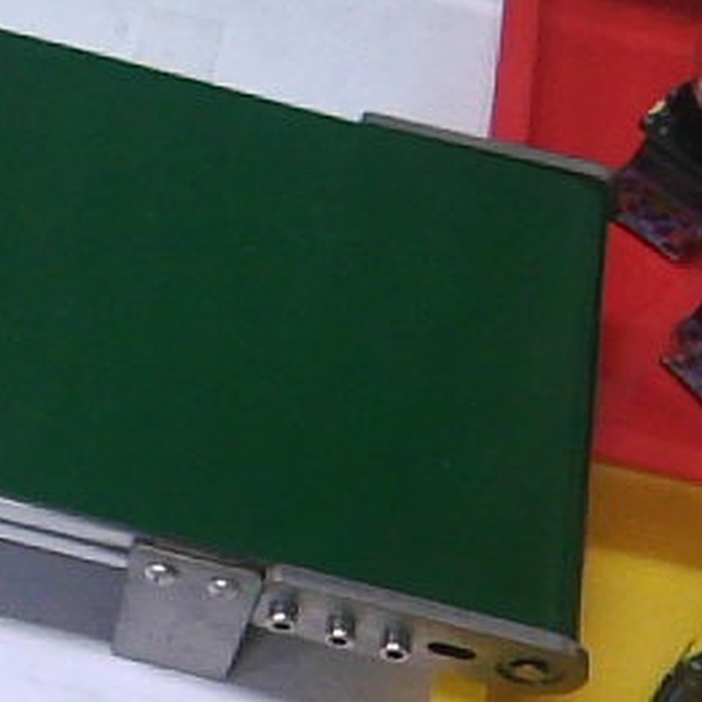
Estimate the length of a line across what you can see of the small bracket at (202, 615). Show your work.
True span: about 3.3 cm
Edge pixels: (124, 596), (247, 626)
Span in the image = sqrt((247 - 124)^2 + (626 - 596)^2) = 127 px
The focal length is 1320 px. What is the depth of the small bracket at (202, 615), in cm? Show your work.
Distance = focal length * true span / span in the image = 1320 * 3.3 / 127 = 34.3 cm
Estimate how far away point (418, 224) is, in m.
0.38
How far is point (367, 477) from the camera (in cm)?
33.4
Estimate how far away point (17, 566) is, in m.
0.39
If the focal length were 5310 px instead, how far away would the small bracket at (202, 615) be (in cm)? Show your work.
Distance = focal length * true span / span in the image = 5310 * 3.3 / 127 = 138.0 cm
